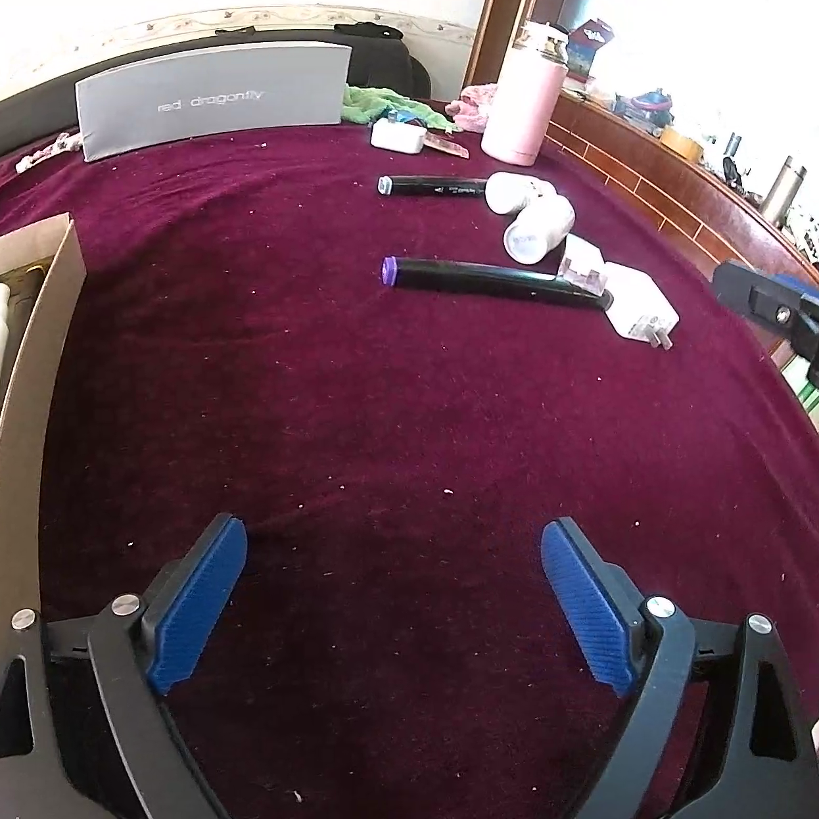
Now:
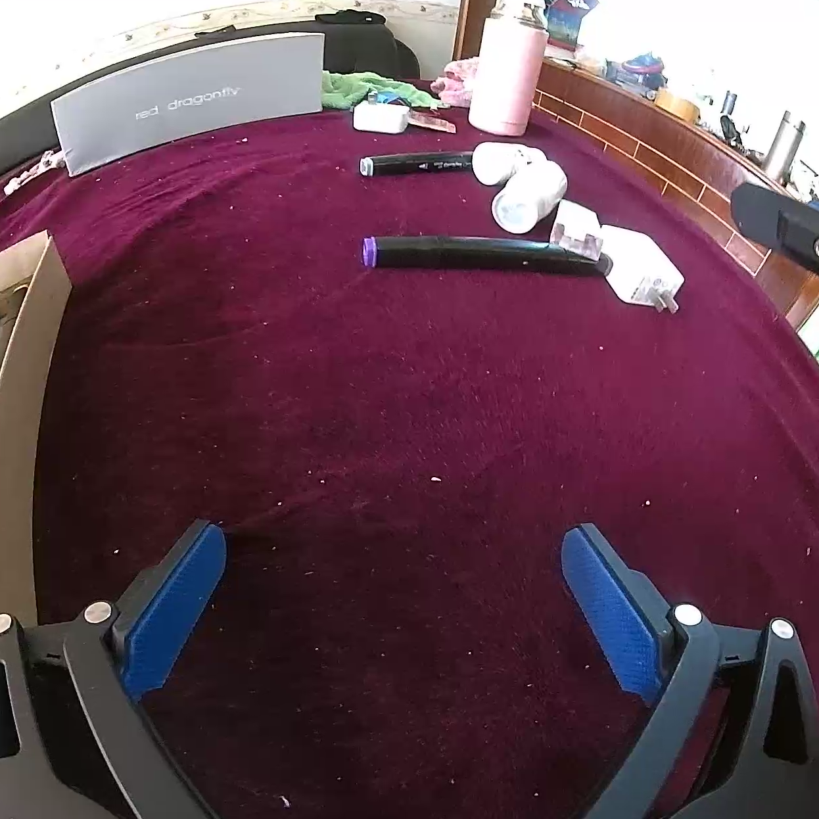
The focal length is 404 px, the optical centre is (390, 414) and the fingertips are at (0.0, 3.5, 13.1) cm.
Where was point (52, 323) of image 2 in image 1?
[68, 307]
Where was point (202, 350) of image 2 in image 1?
[224, 350]
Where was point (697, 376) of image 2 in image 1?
[686, 410]
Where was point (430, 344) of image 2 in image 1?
[444, 364]
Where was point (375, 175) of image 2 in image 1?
[392, 194]
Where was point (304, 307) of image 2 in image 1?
[325, 319]
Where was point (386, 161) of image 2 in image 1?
[404, 181]
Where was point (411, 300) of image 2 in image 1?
[427, 321]
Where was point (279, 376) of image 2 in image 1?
[300, 383]
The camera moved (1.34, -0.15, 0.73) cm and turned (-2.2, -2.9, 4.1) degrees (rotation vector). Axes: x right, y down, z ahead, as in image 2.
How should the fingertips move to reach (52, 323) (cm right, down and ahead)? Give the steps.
In image 1: (68, 307)
Lens distortion: too large to triangulate
Depth: about 14.0 cm
Right of the camera: about -16.2 cm
Down from the camera: about -4.4 cm
Offset = (right, down, depth) - fingertips = (-16.2, -4.4, 14.0) - (0.0, 3.5, 13.1) = (-16.2, -7.9, 0.9) cm
Between the fingers? no
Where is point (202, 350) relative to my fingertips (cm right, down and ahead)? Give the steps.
In image 1: (224, 350)
Lens distortion: too large to triangulate
Depth: about 14.7 cm
Right of the camera: about -7.5 cm
Down from the camera: about -2.6 cm
Offset = (right, down, depth) - fingertips = (-7.5, -2.6, 14.7) - (0.0, 3.5, 13.1) = (-7.5, -6.1, 1.6) cm
Between the fingers? no
